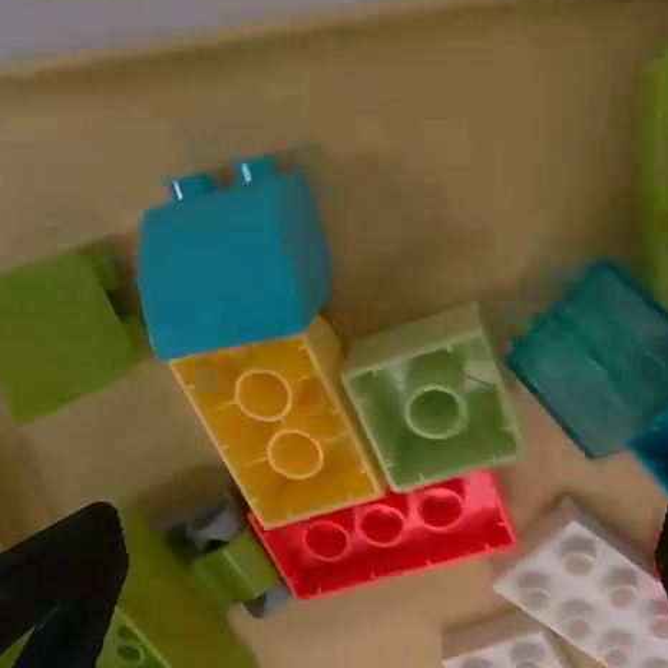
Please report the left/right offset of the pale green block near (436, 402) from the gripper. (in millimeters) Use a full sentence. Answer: I need to move sideways to line up with the pale green block near (436, 402), and the move is 10 mm to the right.
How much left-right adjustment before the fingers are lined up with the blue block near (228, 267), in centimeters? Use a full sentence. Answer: The sideways correction needed to align the end effector with the blue block near (228, 267) is 3.3 cm to the left.
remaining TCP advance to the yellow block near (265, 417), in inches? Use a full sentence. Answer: The along-axis distance from the fingertips to the yellow block near (265, 417) works out to 1.4 in.
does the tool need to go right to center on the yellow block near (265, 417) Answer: No.
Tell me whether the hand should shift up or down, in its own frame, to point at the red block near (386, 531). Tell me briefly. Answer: Go down.
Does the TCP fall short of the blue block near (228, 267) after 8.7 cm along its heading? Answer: No.
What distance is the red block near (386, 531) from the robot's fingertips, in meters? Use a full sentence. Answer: The gap between the jaw tips and the red block near (386, 531) is about 0.063 m.
